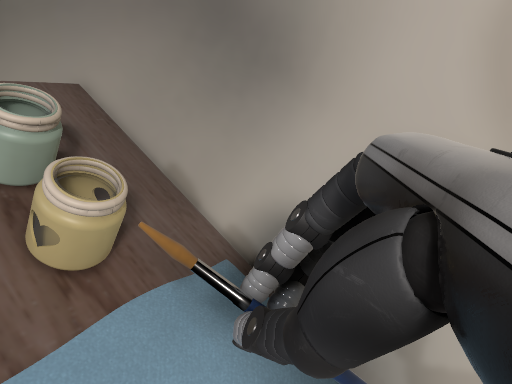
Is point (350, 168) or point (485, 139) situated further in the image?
point (485, 139)

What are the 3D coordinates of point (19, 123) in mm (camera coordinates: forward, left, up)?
(260, 163, 47)

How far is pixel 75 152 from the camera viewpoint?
353 mm

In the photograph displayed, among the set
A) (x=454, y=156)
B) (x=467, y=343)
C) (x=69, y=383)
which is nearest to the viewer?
(x=467, y=343)

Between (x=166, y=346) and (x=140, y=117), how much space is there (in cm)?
24.7

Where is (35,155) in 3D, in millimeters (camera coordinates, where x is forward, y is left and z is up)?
(279, 163, 27)

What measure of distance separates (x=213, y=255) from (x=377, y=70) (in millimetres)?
199

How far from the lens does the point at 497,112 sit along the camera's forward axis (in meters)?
0.218

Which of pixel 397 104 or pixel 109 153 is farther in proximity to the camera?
pixel 109 153

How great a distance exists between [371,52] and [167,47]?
0.654ft

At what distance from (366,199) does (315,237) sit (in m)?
0.047

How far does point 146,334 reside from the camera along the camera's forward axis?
247 mm

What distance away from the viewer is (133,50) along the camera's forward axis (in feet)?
1.274

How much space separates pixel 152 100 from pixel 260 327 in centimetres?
30.8

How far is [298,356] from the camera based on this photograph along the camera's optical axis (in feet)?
0.348

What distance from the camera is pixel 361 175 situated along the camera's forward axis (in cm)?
12.0

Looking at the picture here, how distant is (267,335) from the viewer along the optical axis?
12.7 cm

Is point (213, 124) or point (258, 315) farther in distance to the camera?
point (213, 124)

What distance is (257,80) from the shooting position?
30.8 cm

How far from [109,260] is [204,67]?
0.184 meters

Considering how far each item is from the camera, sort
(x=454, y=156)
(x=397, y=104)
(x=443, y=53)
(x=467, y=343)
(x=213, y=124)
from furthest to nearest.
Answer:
(x=213, y=124) → (x=397, y=104) → (x=443, y=53) → (x=454, y=156) → (x=467, y=343)

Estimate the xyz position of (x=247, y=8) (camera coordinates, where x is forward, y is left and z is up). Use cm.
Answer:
(30.1, 0.7, 14.7)

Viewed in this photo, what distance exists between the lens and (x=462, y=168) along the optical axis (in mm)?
82
